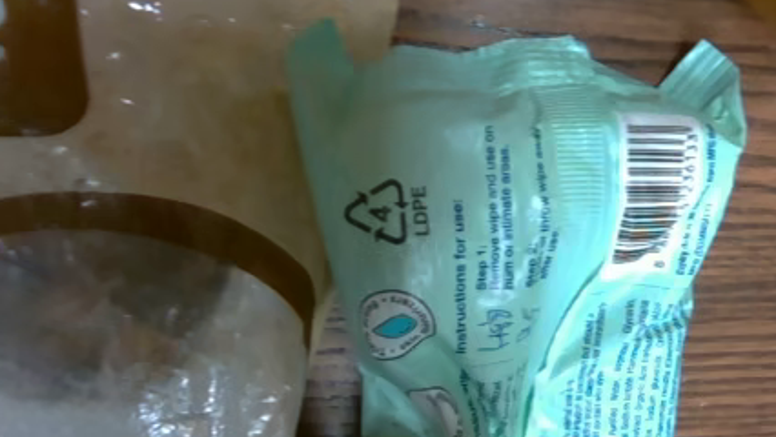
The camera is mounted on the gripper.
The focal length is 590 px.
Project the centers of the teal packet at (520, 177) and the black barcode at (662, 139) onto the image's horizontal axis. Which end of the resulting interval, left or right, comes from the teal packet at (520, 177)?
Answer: left
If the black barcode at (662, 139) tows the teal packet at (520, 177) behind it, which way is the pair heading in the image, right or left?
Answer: right
